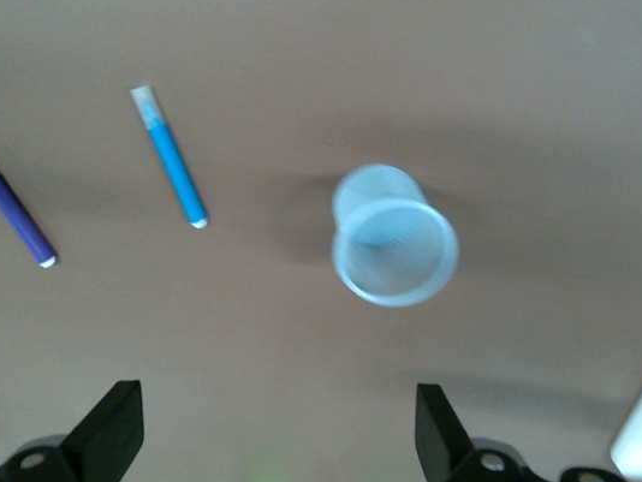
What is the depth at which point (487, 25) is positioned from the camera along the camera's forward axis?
0.367 metres

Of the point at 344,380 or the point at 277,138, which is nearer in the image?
the point at 277,138

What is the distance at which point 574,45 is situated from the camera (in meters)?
0.375

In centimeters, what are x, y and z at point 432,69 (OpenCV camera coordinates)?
(9.2, -14.3, 38.2)

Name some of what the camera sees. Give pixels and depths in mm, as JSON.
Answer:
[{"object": "blue marker", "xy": [171, 156], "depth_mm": 403}, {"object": "blue cup", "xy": [394, 236], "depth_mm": 437}]

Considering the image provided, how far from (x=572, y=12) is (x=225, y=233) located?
350mm

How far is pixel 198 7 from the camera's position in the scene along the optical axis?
1.177 feet

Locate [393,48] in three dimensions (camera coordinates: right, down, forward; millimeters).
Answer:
(59, -157, 374)

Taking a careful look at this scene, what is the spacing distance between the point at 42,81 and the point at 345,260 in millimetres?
294

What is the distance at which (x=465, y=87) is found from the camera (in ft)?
1.275

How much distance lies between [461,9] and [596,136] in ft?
0.553

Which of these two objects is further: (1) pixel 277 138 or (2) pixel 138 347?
(2) pixel 138 347

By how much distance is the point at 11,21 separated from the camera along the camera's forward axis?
0.359 m

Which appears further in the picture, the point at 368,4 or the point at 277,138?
the point at 277,138

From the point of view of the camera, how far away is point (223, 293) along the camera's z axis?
1.557ft

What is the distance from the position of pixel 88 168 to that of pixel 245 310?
203 millimetres

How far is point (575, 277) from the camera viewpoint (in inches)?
18.63

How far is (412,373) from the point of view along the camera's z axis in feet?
1.720
